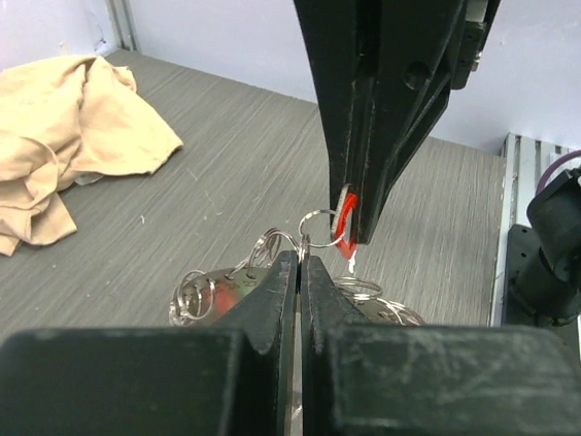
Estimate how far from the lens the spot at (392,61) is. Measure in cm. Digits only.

12.5

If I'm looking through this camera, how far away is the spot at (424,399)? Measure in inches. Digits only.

1.2

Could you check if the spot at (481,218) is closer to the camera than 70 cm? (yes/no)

yes

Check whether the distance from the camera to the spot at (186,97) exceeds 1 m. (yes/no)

no

